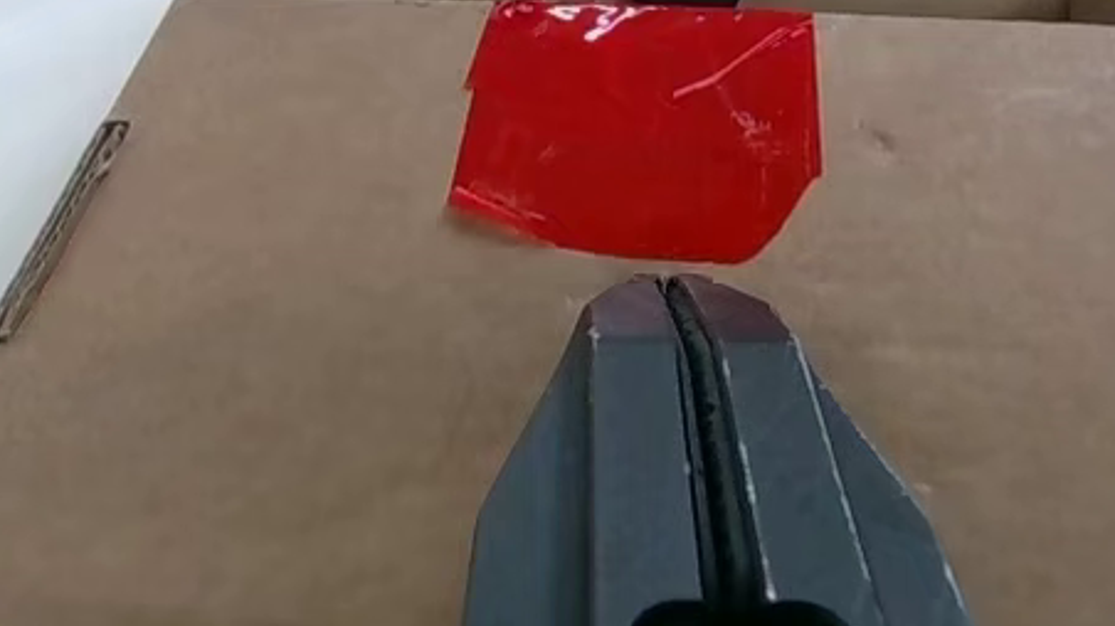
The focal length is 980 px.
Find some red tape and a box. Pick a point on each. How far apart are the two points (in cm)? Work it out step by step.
Red tape: pixel (635, 131), depth ~ 12.0 cm
Box: pixel (196, 479), depth ~ 9.6 cm
Gap in the image plane ~ 5.8 cm
Depth gap = 12.0 - 9.6 = 2.4 cm
Distance = sqrt(gap in the image plane**2 + depth gap**2) = sqrt(5.8**2 + 2.4**2) = 6.3 cm
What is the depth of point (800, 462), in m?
0.06
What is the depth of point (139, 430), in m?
0.10
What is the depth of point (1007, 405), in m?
0.10
